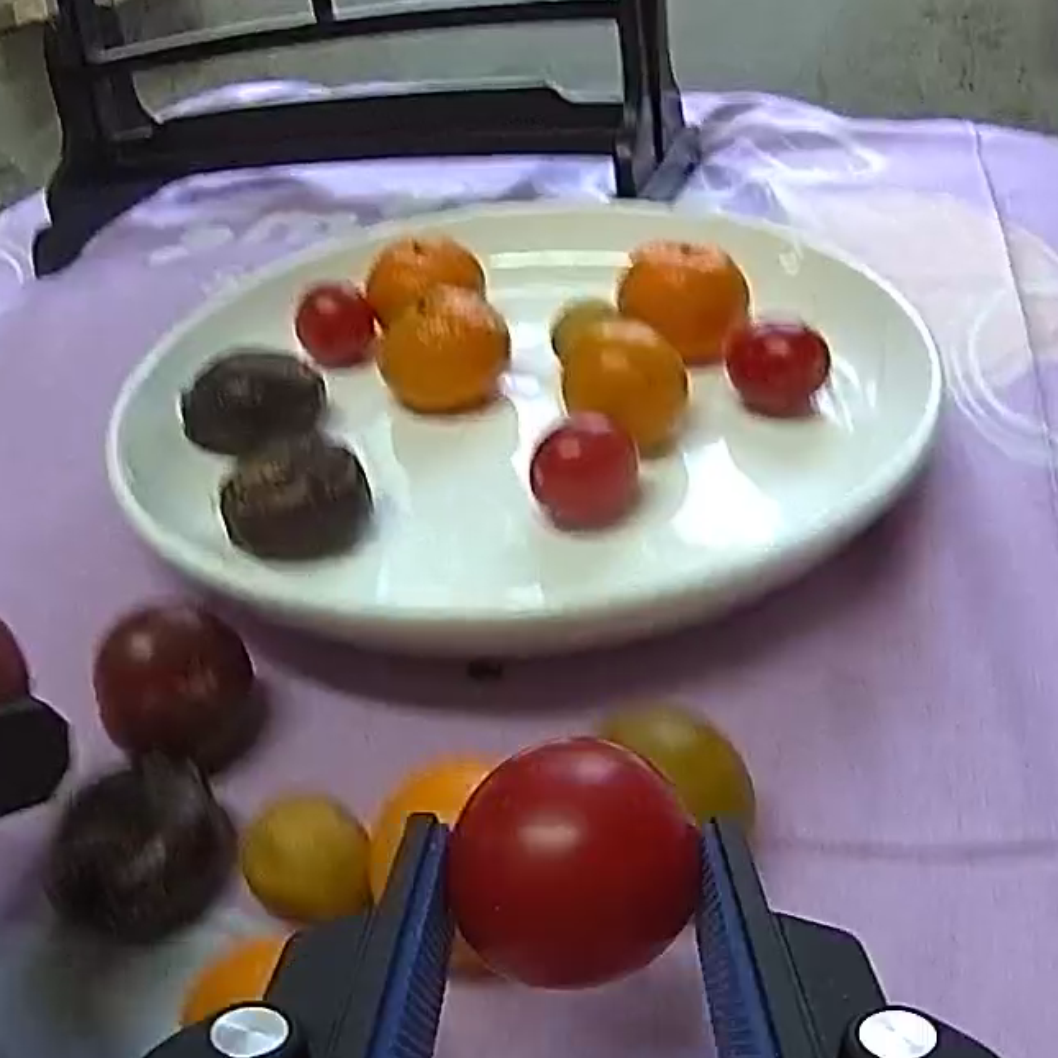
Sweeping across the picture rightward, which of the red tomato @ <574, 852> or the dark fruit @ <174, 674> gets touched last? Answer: The red tomato.
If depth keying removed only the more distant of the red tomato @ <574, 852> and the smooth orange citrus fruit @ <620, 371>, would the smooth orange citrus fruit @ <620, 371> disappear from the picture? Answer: Yes.
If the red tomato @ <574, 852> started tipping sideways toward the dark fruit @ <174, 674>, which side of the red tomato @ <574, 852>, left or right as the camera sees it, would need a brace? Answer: Left.
